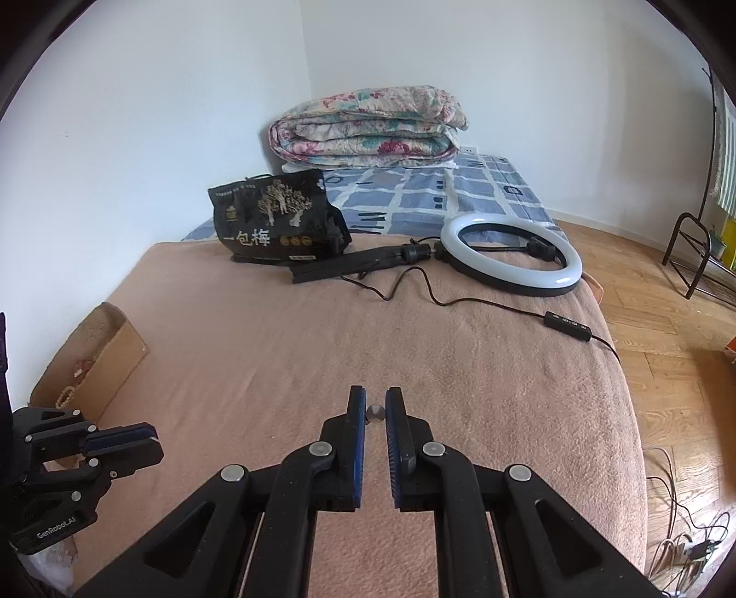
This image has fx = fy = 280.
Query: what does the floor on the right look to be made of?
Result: It looks like wood planks.
Query: is point (495, 100) behind point (323, 483) depth-wise
Write 1 for yes and 0 for no.
Result: 1
Query: What's the difference between how far point (278, 124) is and how far point (485, 427) is from the camera?
Result: 632 mm
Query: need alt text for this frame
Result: Robot gripper over a bed with a ring light, a black bag and folded floral bedding on it.
Query: Which one is more distant from the lens: the spot at (375, 413) or point (467, 176)?
Result: point (467, 176)
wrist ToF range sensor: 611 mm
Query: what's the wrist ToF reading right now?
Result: 611 mm
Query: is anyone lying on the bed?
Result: No, nobody's there.
